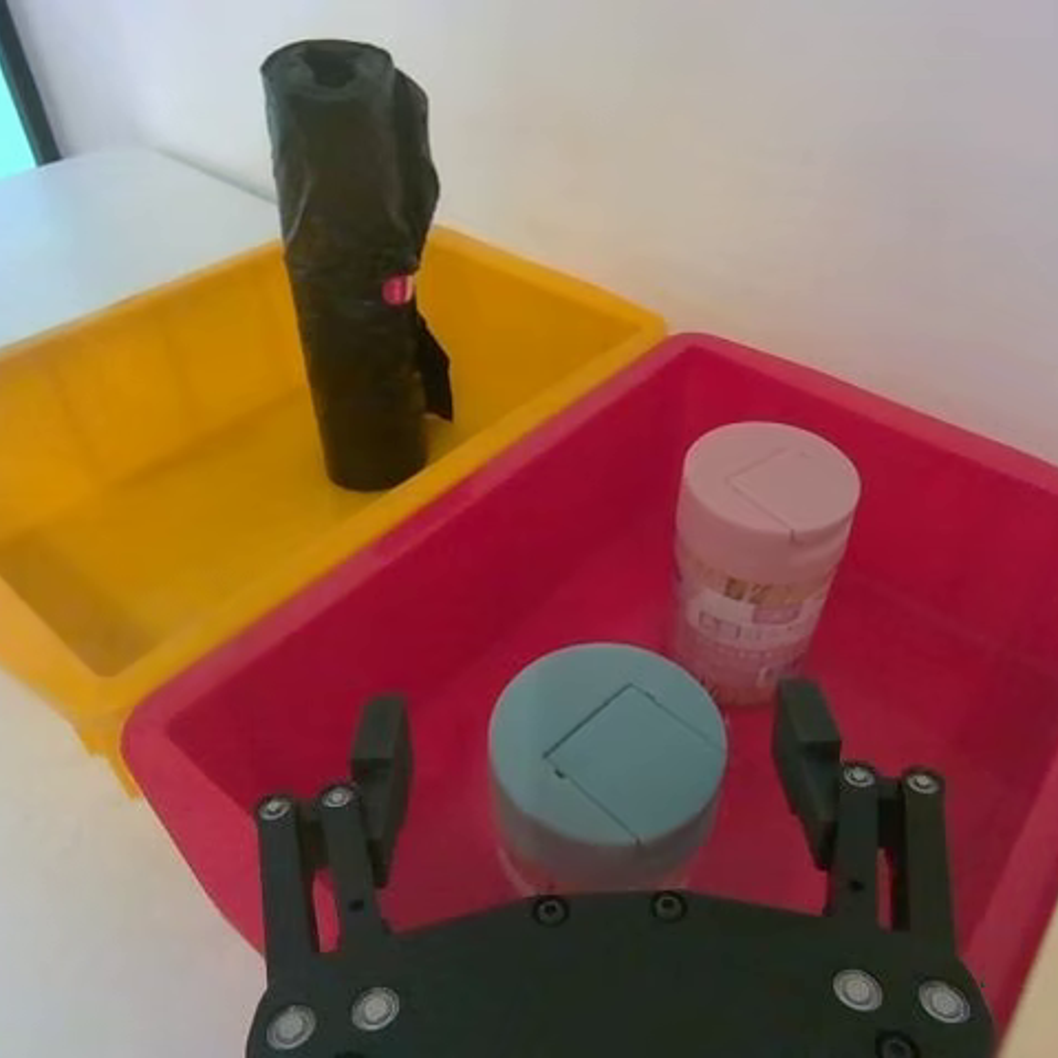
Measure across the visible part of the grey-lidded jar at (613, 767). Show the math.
Physical size ≈ 4.6 cm
Edges: (488, 767), (724, 767)
Size in the image = 724 - 488 = 236 px
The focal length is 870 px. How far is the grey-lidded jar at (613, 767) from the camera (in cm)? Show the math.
Distance = focal length · physical size / size in the image = 870 · 4.6 / 236 = 17.0 cm
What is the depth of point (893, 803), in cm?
14.6
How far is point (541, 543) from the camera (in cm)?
28.7
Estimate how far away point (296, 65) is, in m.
0.26
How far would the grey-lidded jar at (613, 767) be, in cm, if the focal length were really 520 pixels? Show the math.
Distance = focal length · physical size / size in the image = 520 · 4.6 / 236 = 10.1 cm
